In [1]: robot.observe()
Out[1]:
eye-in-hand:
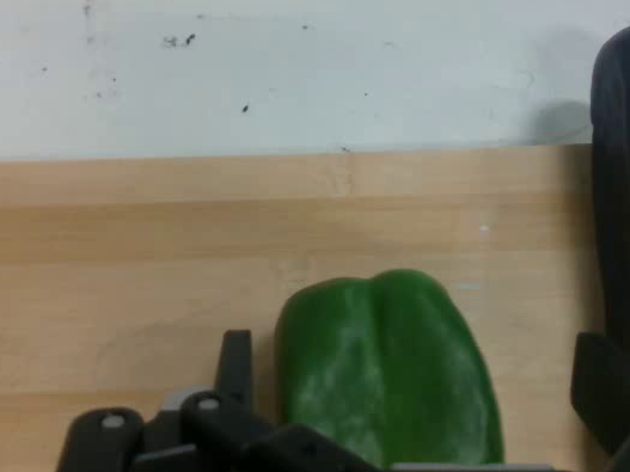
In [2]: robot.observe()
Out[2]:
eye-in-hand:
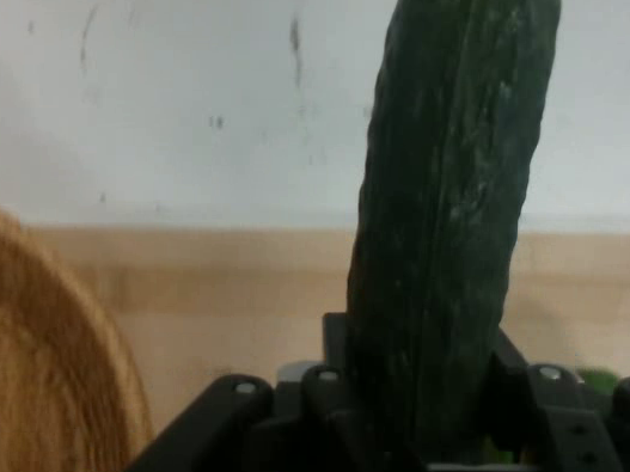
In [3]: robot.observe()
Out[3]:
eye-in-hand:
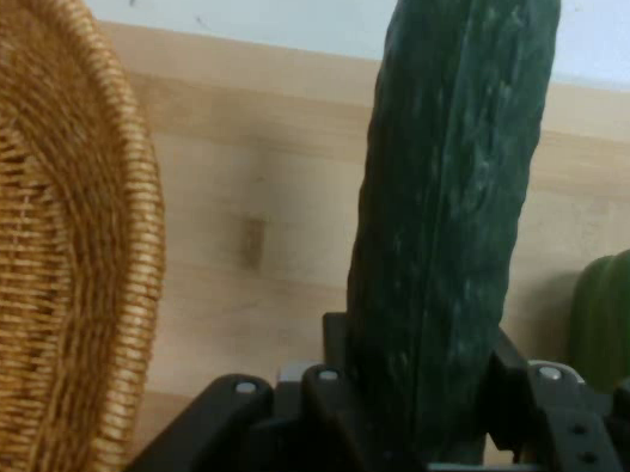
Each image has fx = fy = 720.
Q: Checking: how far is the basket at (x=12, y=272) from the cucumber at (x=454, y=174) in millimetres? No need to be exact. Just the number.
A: 187
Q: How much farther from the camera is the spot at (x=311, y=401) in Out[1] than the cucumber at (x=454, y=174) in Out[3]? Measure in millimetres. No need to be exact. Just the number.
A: 69
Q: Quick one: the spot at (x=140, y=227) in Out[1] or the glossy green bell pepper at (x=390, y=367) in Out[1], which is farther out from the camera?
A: spot at (x=140, y=227) in Out[1]
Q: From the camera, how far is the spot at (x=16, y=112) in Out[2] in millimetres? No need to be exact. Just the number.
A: 381
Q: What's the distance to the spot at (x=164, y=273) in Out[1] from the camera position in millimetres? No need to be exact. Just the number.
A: 269
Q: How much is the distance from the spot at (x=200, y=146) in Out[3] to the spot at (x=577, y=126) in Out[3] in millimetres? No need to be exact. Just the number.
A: 143
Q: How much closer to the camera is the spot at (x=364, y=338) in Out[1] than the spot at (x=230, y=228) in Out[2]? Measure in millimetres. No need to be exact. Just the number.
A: 146
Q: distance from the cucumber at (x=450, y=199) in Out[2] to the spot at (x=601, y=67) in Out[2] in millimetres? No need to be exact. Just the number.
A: 293
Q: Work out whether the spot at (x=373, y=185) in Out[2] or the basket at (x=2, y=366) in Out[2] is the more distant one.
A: basket at (x=2, y=366) in Out[2]
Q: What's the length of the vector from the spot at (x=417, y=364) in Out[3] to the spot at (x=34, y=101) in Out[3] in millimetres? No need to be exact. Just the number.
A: 190
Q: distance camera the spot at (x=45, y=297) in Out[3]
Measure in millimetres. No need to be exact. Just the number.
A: 258
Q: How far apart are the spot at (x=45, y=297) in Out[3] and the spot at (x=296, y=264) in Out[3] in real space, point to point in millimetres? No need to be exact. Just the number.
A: 91
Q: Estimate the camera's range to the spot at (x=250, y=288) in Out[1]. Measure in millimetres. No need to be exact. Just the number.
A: 269
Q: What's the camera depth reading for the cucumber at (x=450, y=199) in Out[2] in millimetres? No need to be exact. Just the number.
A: 132
